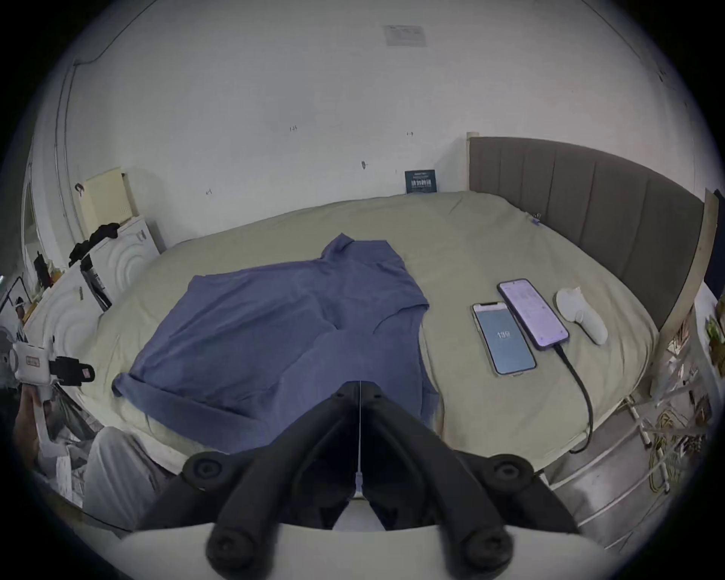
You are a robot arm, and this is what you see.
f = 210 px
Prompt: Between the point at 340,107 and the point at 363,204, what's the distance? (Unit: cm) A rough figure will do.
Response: approximately 57 cm

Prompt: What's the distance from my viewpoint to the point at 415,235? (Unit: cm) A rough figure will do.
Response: approximately 57 cm

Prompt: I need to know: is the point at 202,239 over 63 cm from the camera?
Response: yes

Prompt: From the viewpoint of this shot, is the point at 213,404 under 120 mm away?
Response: no

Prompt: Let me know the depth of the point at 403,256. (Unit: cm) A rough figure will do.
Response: approximately 49 cm

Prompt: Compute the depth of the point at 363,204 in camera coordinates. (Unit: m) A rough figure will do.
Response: approximately 0.94 m

